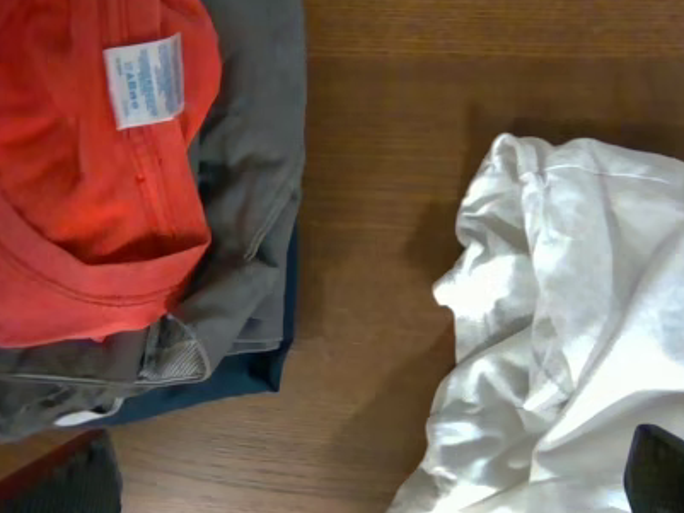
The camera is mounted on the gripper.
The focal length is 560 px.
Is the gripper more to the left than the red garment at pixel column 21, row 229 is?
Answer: no
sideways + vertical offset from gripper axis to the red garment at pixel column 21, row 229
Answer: left: 6.1 inches, down: 0.8 inches
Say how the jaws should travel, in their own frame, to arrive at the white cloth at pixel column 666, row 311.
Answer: right: 5.3 inches, down: 2.4 inches, forward: 6.0 inches
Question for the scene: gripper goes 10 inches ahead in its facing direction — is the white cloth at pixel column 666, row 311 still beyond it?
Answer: no
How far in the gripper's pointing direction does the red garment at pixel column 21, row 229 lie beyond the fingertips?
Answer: 6.0 inches
